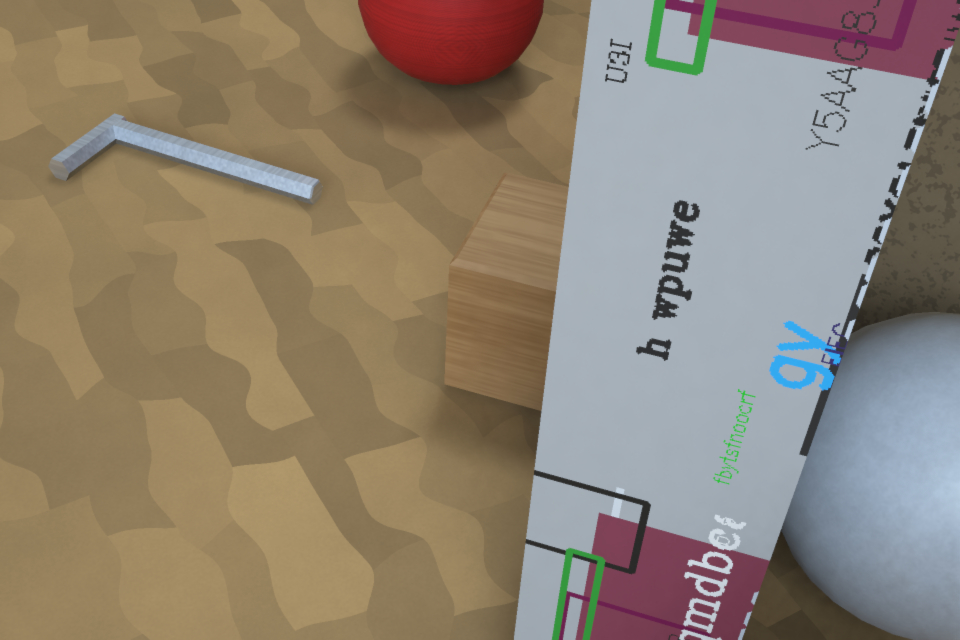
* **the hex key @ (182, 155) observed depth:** 35.7 centimeters
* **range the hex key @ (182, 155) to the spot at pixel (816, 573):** 23.3 centimeters
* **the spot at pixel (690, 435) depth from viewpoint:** 16.0 centimeters
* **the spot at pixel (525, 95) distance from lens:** 40.5 centimeters
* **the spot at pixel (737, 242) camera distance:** 13.8 centimeters
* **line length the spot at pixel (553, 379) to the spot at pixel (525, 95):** 26.0 centimeters
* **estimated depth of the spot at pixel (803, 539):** 22.0 centimeters
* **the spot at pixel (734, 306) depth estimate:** 14.4 centimeters
